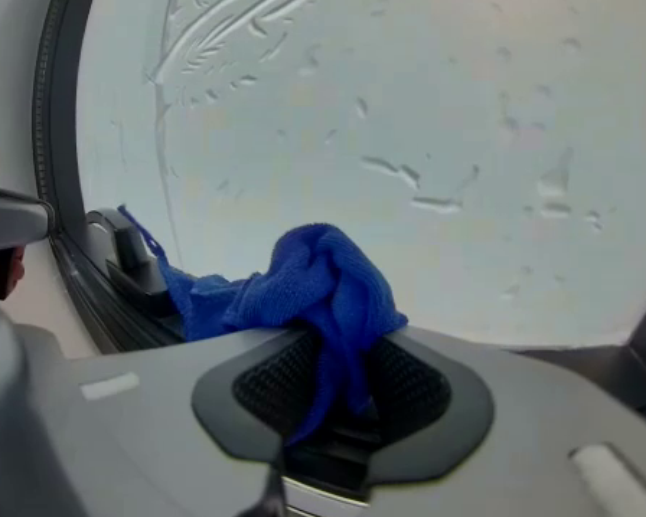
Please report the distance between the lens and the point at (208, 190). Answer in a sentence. Relative to the camera, the point at (208, 190) sits at a depth of 0.147 m.
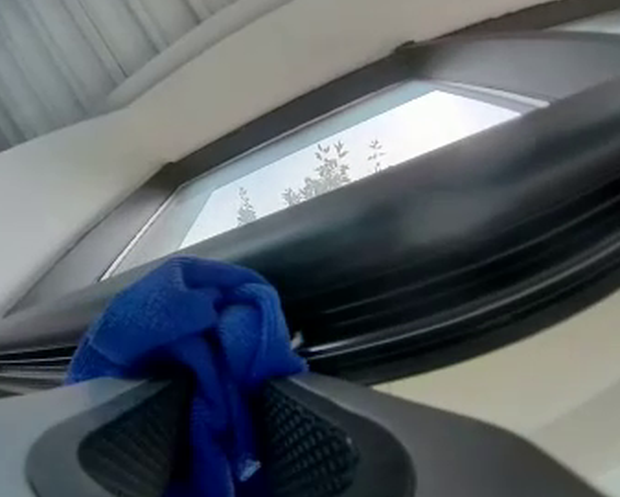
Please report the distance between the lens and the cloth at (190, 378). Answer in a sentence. Relative to the camera, the cloth at (190, 378) sits at a depth of 0.091 m.
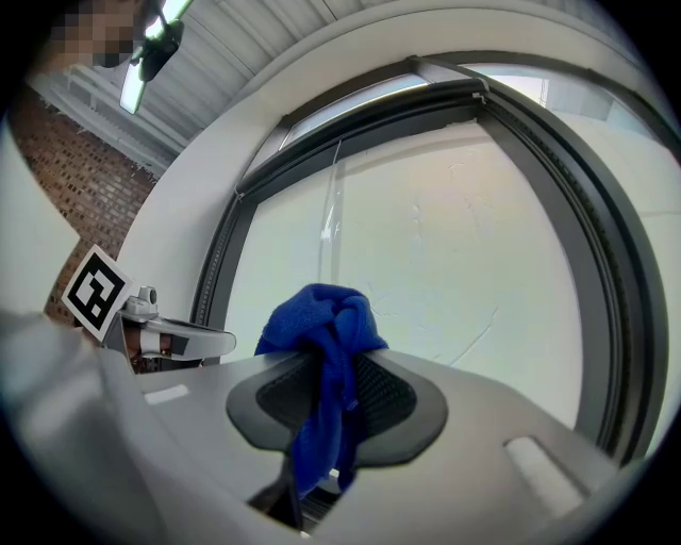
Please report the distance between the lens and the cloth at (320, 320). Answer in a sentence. Relative to the camera, the cloth at (320, 320) sits at a depth of 0.090 m.
